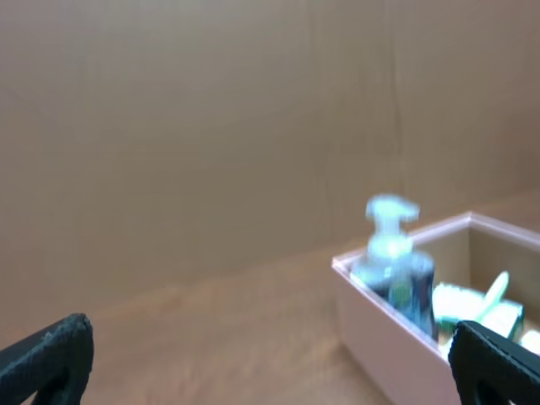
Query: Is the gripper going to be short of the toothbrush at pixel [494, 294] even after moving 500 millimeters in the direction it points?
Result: no
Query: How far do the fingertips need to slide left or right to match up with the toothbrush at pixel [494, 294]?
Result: 232 millimeters to the right
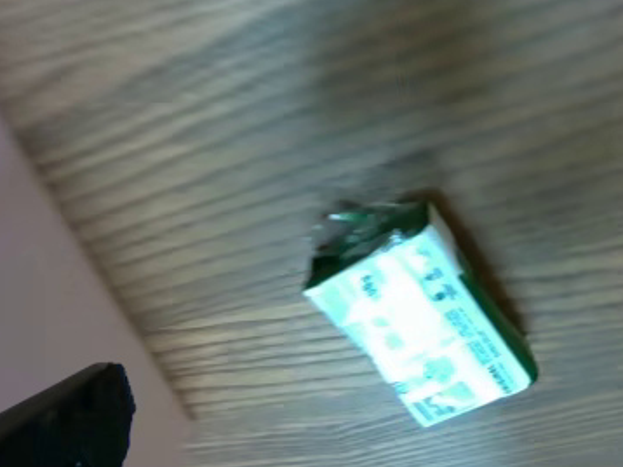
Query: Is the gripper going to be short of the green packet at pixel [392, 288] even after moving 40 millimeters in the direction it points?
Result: yes
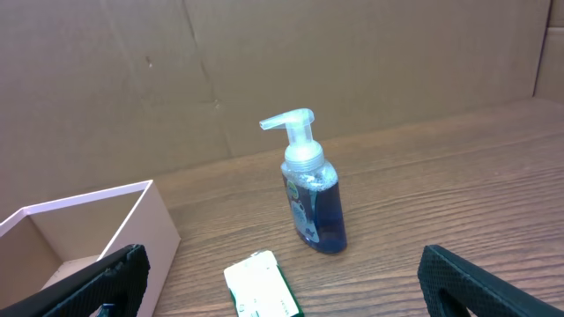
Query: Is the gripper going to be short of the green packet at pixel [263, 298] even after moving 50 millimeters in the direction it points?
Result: yes
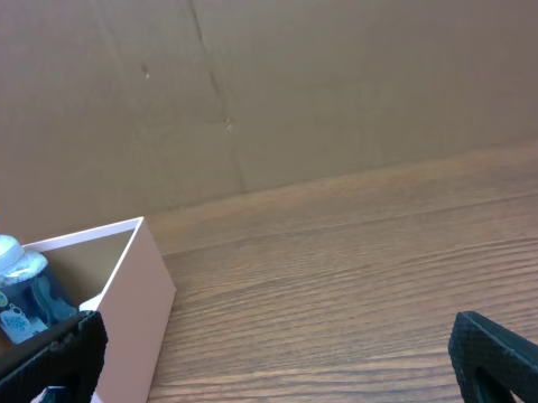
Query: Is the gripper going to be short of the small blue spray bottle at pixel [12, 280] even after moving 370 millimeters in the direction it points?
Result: no
